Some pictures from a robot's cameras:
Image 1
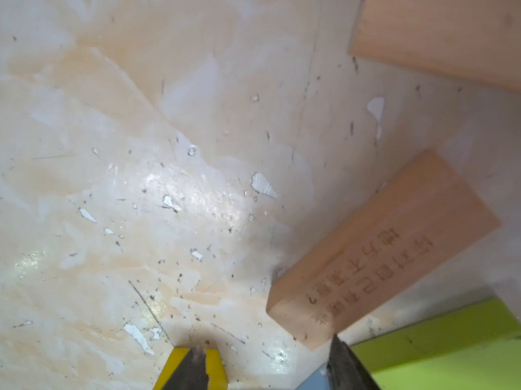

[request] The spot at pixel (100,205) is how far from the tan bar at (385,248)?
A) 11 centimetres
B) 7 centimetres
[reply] A
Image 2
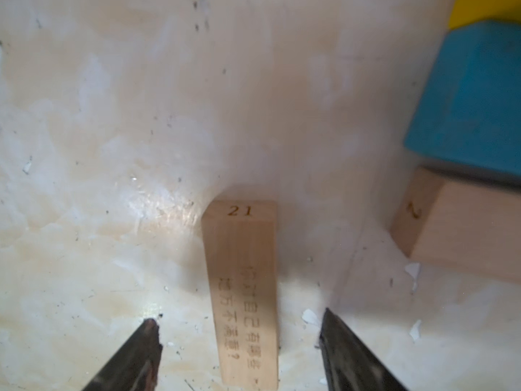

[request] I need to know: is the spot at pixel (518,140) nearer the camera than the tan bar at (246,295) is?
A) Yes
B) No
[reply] A
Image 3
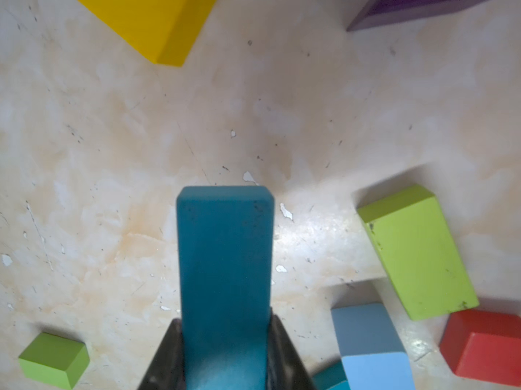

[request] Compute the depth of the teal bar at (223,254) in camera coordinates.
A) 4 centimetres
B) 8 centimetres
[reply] B
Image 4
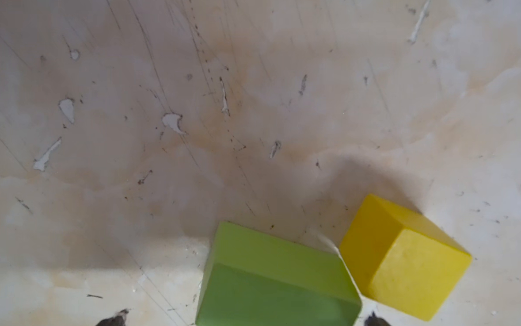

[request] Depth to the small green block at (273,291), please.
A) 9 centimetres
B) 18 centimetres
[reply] A
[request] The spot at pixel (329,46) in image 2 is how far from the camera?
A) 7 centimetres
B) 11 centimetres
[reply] A
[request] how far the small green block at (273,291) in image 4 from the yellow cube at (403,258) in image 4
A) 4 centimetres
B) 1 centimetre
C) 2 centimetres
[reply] A
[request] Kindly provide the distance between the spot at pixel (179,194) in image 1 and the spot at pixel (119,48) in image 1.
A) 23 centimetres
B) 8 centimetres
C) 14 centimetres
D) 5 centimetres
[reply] D
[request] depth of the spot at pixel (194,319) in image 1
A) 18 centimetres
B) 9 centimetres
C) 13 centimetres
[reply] C
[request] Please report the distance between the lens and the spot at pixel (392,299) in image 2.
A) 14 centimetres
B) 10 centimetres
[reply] B
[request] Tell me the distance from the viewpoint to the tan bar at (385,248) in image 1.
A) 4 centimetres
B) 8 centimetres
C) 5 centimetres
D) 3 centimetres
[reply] B
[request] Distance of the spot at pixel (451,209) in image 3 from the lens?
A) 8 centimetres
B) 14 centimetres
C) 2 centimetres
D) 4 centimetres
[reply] B
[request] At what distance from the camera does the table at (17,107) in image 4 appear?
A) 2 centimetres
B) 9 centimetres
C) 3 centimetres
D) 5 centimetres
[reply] B
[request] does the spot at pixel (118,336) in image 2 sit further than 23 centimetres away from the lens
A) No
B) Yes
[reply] A
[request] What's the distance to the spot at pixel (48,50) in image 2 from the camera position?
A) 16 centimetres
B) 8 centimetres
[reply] B
